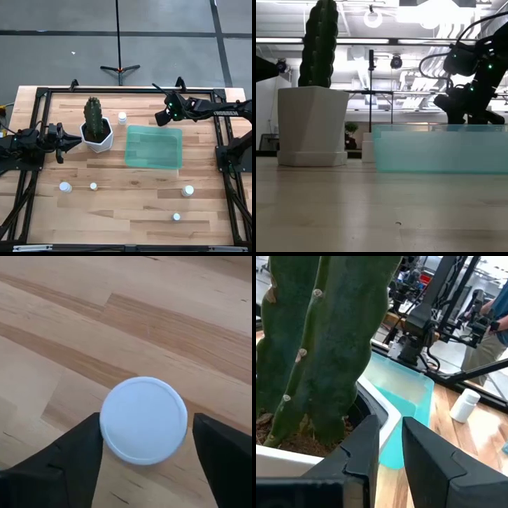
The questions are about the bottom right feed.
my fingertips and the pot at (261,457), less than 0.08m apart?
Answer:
yes
